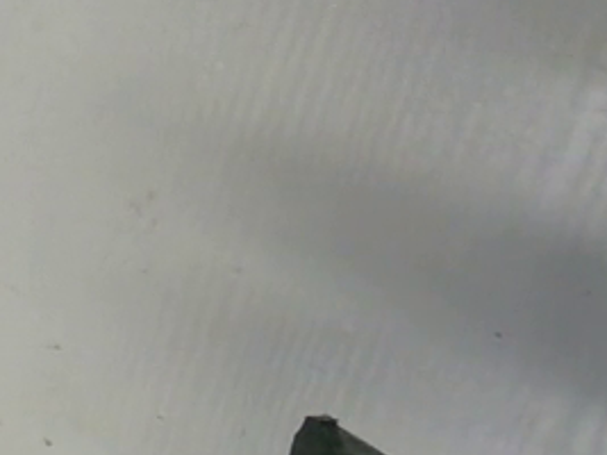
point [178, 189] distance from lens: 25 cm
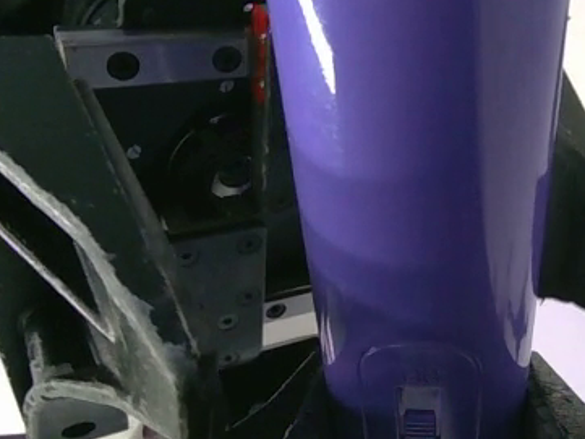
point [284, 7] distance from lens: 8 cm
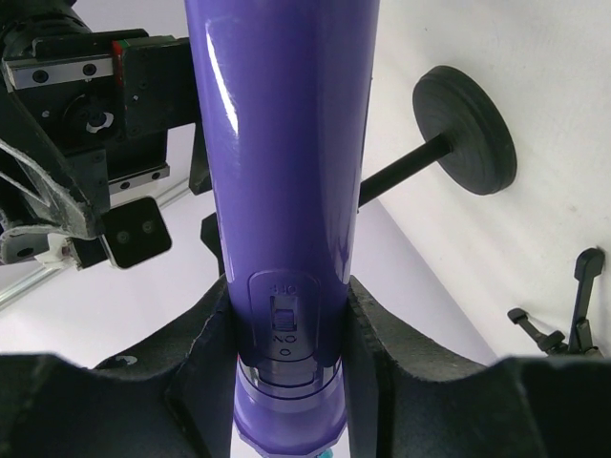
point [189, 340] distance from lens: 9 cm
